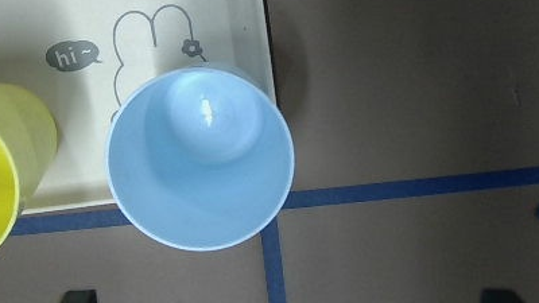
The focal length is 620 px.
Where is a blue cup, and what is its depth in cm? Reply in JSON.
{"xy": [198, 156], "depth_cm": 33.6}
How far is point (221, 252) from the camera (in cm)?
35.4
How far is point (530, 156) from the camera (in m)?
0.340
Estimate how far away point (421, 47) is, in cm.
33.0
